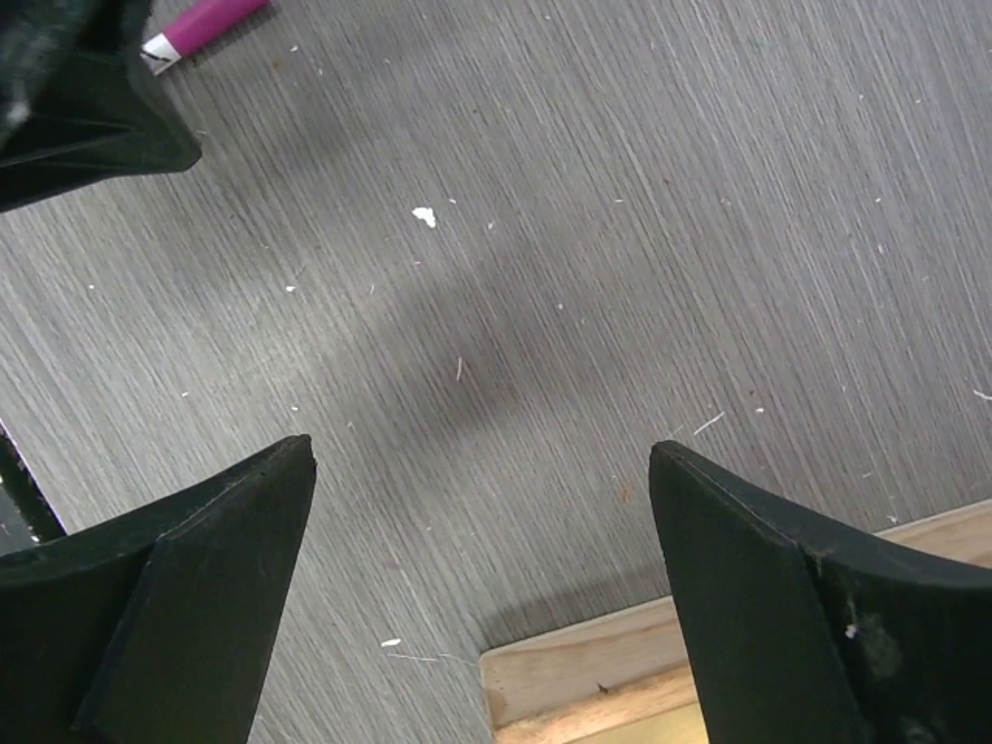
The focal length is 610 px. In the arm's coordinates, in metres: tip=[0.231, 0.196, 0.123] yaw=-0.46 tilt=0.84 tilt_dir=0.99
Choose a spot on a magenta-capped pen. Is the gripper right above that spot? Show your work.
Magenta-capped pen: pixel (163, 47)
Where the gripper would land: (449, 409)
Error right in the image: about -0.110 m
Error up in the image: about 0.141 m
Image right, in the arm's axes = (cos(yaw), sin(yaw)) = (cos(-0.46), sin(-0.46)) = (0.896, -0.444)
Image up, in the arm's axes = (-sin(yaw), cos(yaw)) = (0.444, 0.896)
Move = error right * image right + error up * image up = -0.110 * (0.896, -0.444) + 0.141 * (0.444, 0.896) = (-0.036, 0.175) m
Target = tip + move = (0.231, 0.196) + (-0.036, 0.175) = (0.195, 0.371) m
Length of the move = sqrt((-0.036)^2 + 0.175^2) = 0.179 m
Lined up (within 0.02 m)? 0.179 >= 0.02, so no
